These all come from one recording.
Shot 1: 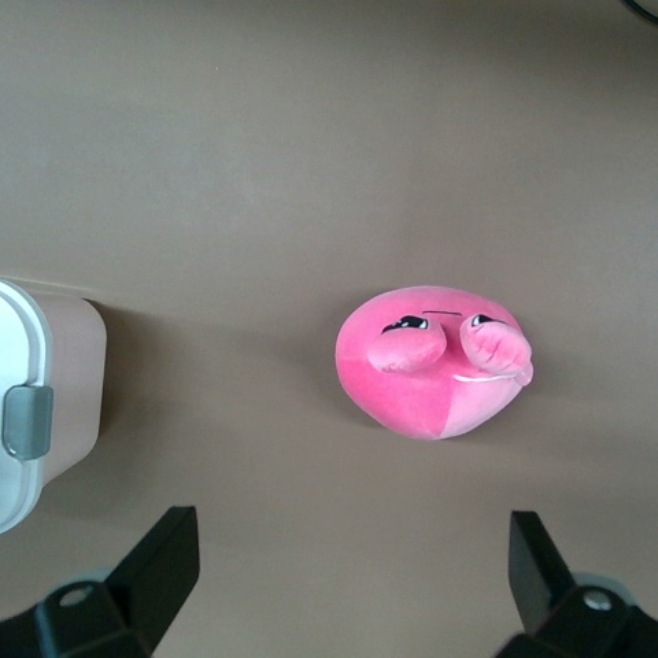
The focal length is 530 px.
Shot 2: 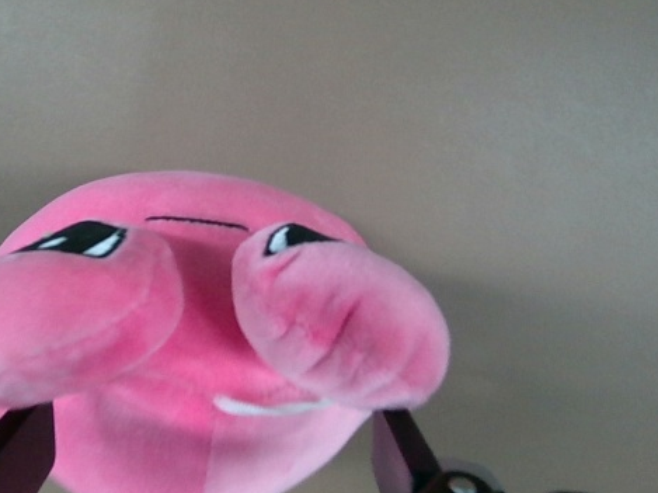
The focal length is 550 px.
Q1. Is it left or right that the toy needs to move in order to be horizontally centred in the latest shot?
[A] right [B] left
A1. [A]

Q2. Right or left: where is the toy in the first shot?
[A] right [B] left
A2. [A]

